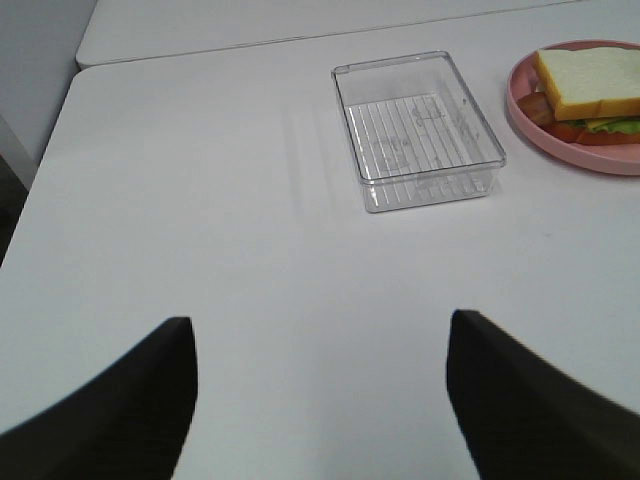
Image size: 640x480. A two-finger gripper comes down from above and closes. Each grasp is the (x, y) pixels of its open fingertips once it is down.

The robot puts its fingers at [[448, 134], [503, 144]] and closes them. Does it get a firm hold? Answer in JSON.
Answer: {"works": true}

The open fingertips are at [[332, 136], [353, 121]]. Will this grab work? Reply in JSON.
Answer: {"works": false, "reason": "off_balance"}

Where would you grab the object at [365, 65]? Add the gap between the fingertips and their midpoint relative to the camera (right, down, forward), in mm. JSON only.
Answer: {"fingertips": [[444, 120], [489, 118]], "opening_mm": 46, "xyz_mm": [157, -104, 522]}

